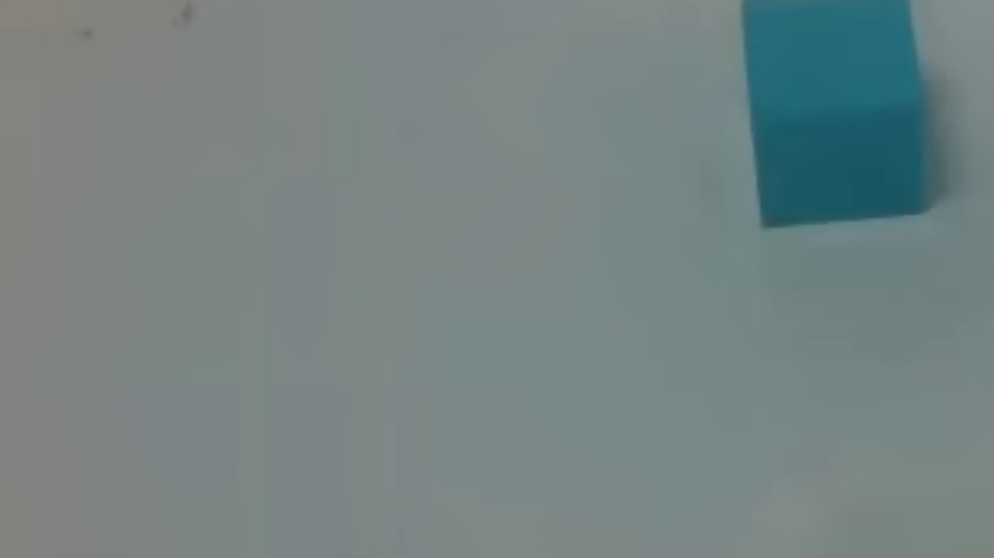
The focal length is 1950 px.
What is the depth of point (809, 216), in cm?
46.9
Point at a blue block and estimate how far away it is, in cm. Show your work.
Position in the image: (835, 88)
Endpoints: (753, 112), (925, 97)
Span in the image = √((925 - 753)² + (112 - 97)²) = 173 px
Physical span ≈ 3.9 cm
Distance = focal length × physical span / span in the image = 1950 × 3.9 / 173 = 44.0 cm
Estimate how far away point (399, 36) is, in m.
0.521
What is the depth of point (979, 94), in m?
0.496
